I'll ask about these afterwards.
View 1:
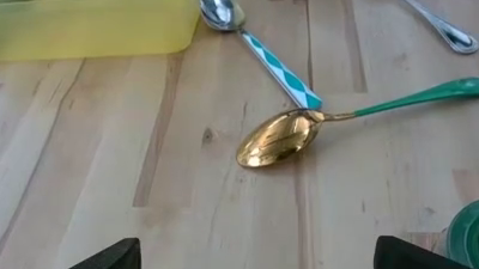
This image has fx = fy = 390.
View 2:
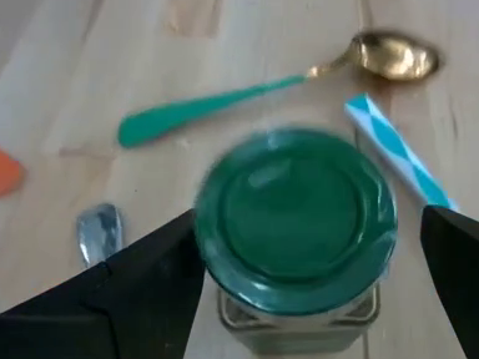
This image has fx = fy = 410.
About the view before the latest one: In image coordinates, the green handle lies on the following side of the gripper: right.
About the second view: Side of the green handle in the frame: left.
